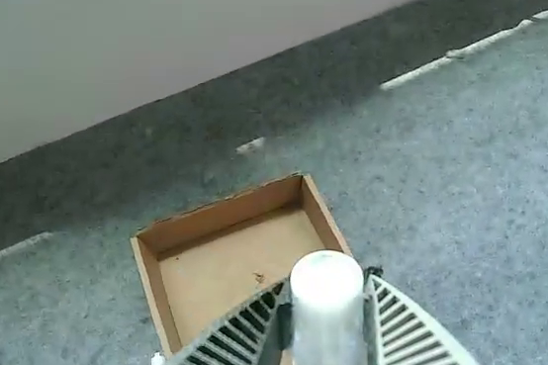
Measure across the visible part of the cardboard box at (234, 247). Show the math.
Physical span ≈ 15.9 cm
Opposite edges: (146, 298), (321, 199)
Apparent span = √((321 - 146)² + (298 - 199)²) = 201 px
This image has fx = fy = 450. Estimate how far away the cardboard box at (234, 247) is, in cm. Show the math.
Depth = focal length · physical span / apparent span = 450 · 15.9 / 201 = 35.6 cm
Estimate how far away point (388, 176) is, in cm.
43.4
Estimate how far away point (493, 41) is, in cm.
51.7
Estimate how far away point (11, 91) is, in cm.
38.6
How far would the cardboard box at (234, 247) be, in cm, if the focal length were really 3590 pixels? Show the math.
Depth = focal length · physical span / apparent span = 3590 · 15.9 / 201 = 284.0 cm
